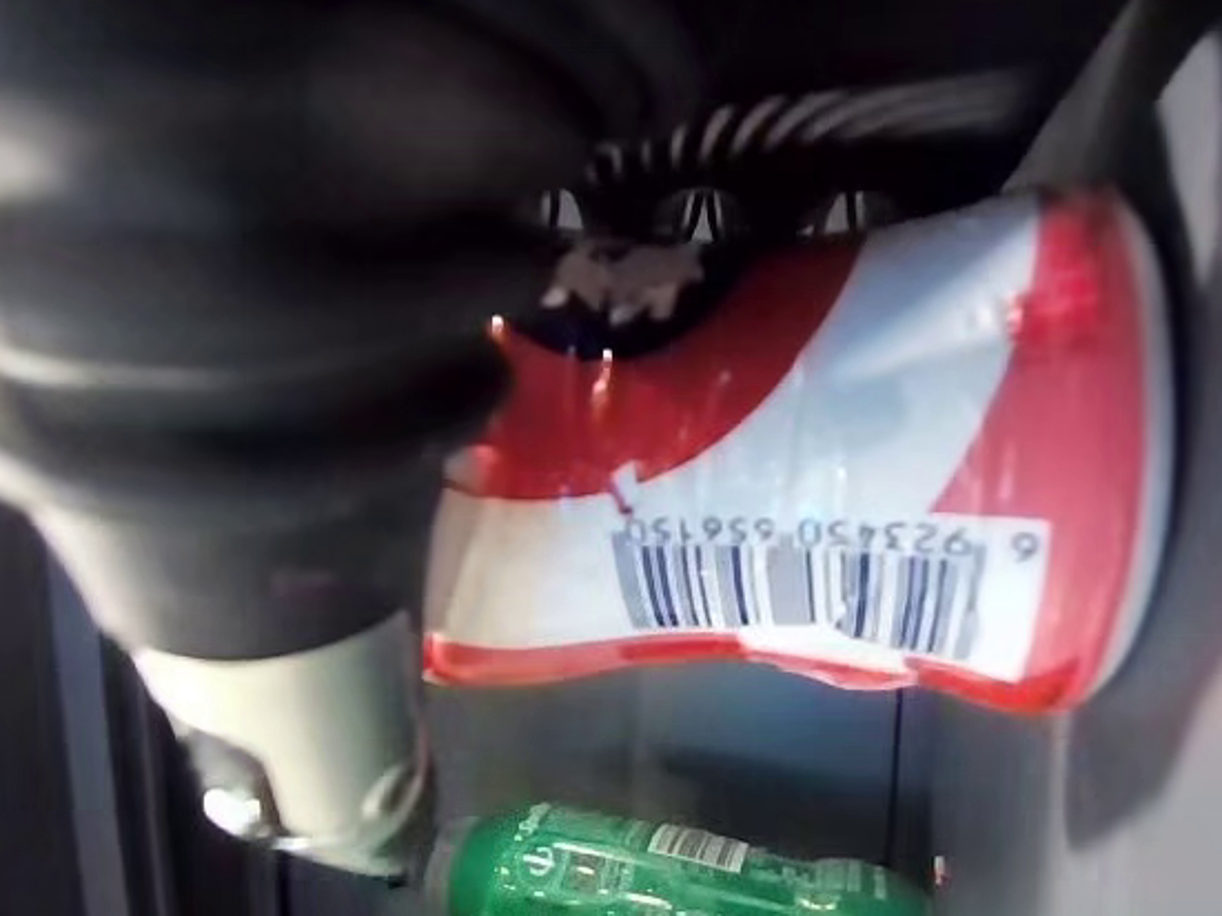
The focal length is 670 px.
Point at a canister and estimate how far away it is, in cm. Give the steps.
Location: (850, 469)
Edge pixels: (793, 671), (813, 239)
Apparent span = √((813 − 793)² + (671 − 239)²) = 432 px
Actual span ≈ 5.2 cm
Depth = focal length × actual span ÷ apparent span = 670 × 5.2 ÷ 432 = 8.1 cm
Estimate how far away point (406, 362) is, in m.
0.061
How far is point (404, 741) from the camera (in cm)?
9.3
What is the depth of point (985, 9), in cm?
6.4
